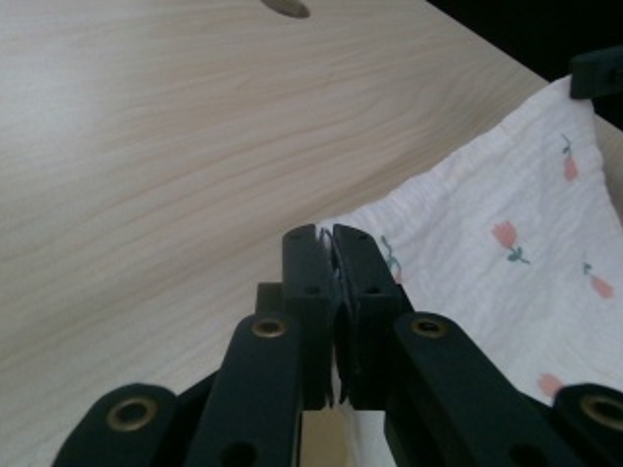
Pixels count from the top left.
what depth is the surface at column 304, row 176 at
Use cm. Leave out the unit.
23.7
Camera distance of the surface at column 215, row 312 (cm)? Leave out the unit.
16.4
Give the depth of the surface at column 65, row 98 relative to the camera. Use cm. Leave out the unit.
20.9
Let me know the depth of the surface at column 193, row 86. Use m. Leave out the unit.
0.254
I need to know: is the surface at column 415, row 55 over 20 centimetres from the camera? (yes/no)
Yes
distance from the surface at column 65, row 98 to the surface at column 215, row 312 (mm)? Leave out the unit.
143
